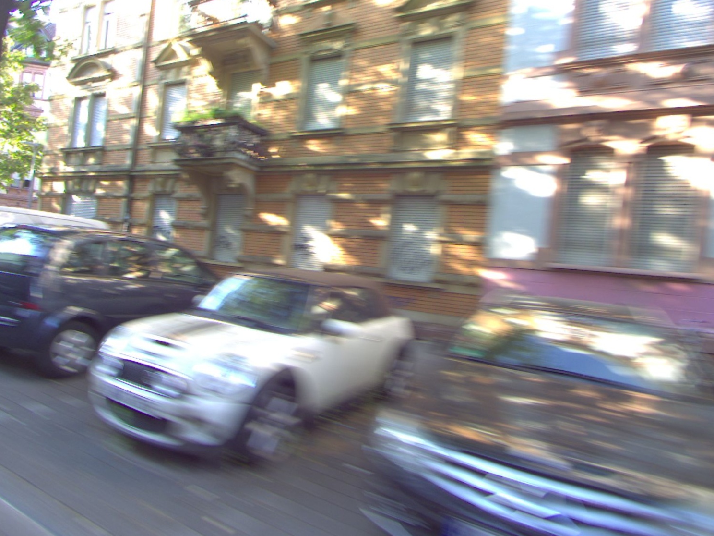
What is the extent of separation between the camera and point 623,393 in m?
2.91

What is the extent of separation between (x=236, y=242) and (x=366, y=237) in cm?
425

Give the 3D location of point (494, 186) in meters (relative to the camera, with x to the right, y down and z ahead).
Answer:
(2.82, -1.61, 9.96)

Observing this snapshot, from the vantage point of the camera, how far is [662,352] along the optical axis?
3324 millimetres

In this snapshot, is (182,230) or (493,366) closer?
(493,366)

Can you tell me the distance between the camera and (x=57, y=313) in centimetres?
471

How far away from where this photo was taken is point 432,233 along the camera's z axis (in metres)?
10.7

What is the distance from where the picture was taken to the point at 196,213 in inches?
549

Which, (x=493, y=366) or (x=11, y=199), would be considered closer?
(x=493, y=366)

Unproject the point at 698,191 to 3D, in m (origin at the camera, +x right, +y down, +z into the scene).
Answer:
(5.79, -1.24, 8.43)

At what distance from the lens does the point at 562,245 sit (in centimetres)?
933

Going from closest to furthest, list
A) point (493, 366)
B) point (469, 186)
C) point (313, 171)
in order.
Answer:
point (493, 366) → point (469, 186) → point (313, 171)

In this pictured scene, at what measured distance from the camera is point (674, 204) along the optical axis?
8.55 metres

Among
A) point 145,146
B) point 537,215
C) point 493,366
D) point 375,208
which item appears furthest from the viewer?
point 145,146

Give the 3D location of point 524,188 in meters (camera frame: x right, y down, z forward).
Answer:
(3.27, -1.49, 9.55)

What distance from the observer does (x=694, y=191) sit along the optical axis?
334 inches

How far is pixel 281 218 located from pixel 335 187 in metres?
1.75

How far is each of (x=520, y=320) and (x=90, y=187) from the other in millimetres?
16553

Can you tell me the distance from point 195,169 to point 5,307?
9.05 m

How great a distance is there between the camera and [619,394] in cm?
293

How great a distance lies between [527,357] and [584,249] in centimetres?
559

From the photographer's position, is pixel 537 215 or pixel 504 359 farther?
pixel 537 215

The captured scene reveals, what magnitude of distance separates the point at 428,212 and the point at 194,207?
23.9ft
